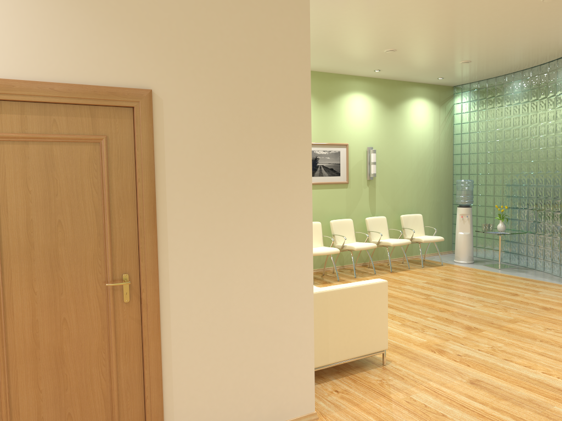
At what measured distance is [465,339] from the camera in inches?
189

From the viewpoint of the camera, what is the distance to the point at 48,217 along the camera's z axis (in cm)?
241

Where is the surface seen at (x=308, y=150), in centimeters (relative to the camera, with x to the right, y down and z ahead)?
(18, -39, 315)

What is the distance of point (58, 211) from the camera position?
2434mm

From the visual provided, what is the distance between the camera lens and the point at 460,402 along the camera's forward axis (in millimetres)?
3497

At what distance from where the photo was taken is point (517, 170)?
8.42 m

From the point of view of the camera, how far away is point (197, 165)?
2.78m

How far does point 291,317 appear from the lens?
315 centimetres

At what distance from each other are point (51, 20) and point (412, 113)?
25.4 feet

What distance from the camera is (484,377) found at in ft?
12.8

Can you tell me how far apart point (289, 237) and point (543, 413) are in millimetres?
2123

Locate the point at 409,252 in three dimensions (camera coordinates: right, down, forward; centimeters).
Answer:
(245, 80, 931)

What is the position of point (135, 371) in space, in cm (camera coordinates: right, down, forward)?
(-80, 89, 267)

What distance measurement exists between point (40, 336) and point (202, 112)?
1450mm

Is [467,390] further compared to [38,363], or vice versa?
[467,390]

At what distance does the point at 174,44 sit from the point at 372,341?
2809 mm

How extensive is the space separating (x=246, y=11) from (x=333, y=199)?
566 cm

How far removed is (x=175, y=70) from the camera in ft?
8.81

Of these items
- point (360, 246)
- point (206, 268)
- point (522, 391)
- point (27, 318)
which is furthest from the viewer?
point (360, 246)

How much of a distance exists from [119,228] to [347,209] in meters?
6.25

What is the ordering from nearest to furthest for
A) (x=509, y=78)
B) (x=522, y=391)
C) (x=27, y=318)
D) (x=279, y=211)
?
(x=27, y=318), (x=279, y=211), (x=522, y=391), (x=509, y=78)

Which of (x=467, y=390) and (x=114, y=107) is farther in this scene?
(x=467, y=390)

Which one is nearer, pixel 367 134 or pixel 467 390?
pixel 467 390
